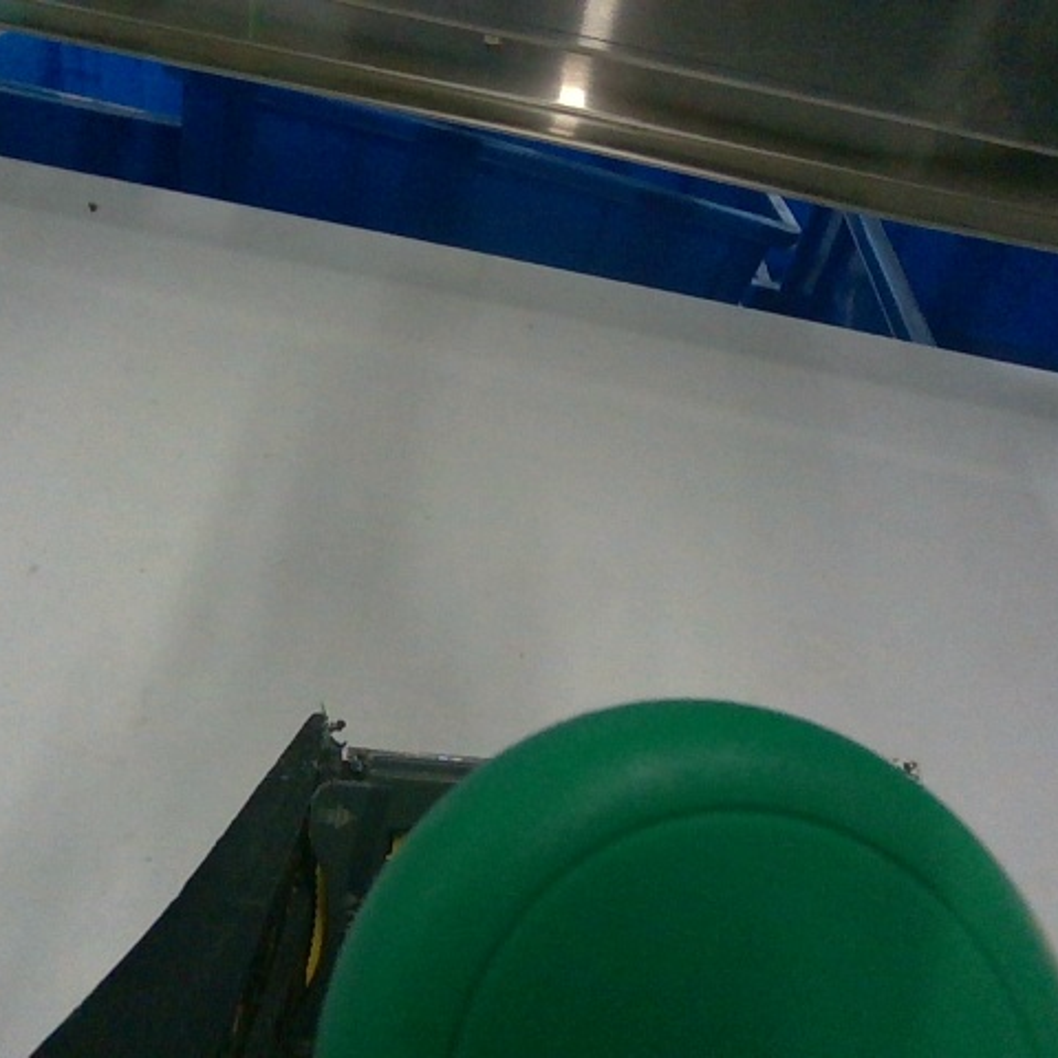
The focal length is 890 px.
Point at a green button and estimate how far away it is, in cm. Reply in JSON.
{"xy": [710, 902], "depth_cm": 5.8}
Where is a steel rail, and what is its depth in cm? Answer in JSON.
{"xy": [686, 87], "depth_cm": 31.6}
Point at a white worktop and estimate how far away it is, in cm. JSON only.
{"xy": [137, 444], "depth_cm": 31.7}
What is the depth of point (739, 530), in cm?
33.3
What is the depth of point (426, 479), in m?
0.325
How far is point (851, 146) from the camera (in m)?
0.332
